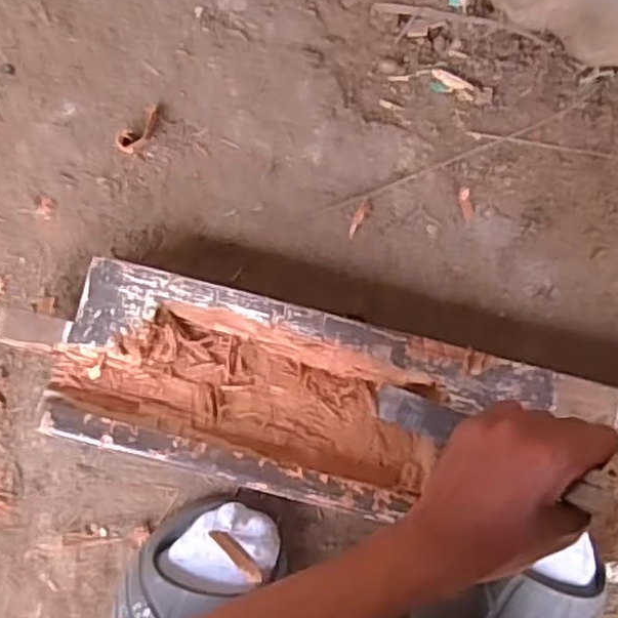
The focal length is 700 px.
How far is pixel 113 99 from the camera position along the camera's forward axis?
0.573m

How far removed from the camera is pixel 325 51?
59.1 centimetres

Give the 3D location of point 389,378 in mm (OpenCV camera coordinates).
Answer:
(60, 52, 522)

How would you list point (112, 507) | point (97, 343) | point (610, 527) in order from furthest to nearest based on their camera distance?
1. point (112, 507)
2. point (97, 343)
3. point (610, 527)

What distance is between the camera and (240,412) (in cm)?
52.4

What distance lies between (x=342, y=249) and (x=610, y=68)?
289 millimetres

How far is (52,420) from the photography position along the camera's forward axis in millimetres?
497

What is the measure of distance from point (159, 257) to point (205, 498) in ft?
0.648

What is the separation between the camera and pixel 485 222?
583mm

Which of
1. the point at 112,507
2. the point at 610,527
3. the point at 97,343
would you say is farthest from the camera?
the point at 112,507

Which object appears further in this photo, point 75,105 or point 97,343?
point 75,105

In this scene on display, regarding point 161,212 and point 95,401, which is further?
point 161,212

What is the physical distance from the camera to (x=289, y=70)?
0.579 m

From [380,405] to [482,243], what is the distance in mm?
166

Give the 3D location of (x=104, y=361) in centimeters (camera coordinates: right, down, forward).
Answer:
(-15.0, 3.8, 50.9)

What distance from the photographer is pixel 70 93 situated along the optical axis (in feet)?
1.872

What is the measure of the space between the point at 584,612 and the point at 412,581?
0.165m

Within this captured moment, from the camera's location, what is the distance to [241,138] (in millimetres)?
573

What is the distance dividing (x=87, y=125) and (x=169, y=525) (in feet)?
1.077

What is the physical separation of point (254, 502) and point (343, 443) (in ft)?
0.300

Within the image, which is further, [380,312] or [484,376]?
[380,312]

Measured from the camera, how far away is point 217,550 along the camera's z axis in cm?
52.5

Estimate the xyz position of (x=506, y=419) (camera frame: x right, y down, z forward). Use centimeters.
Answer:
(11.8, 6.6, 42.0)
